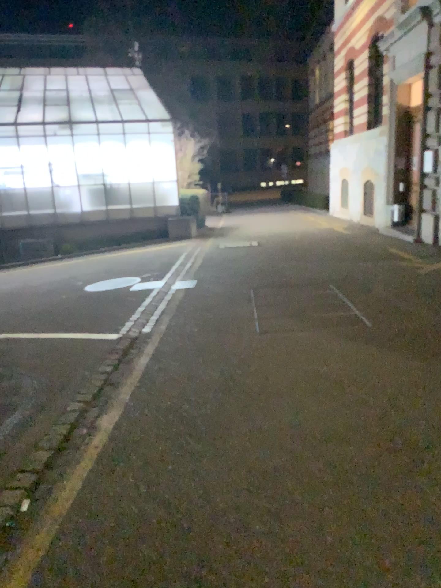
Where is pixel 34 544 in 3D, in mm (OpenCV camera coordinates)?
(-820, 1137, 2145)

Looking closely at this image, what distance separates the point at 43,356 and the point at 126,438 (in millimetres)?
1956

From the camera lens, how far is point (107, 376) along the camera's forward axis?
4.12 m

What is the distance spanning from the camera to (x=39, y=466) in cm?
279

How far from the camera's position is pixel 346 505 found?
2.24 metres

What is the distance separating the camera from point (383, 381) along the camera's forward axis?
356 centimetres

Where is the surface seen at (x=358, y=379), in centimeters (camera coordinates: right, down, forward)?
(104, 69, 364)

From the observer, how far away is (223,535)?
2117mm

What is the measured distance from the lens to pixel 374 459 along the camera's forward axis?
2590 millimetres

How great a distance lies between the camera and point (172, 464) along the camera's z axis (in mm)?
2705

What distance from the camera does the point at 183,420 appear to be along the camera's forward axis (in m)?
3.22

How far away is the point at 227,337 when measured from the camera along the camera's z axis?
4898mm

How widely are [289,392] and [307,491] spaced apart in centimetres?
118

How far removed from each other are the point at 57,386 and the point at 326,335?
2.49 meters

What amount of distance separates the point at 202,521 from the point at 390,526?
32.6 inches

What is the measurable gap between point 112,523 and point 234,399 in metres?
1.39

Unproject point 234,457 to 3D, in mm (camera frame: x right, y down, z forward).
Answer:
(83, 954, 2725)
